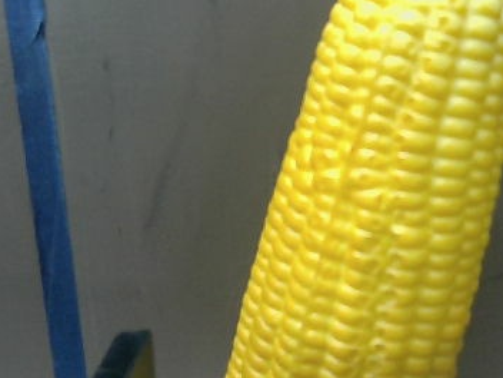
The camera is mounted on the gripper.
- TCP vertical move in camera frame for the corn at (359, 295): up
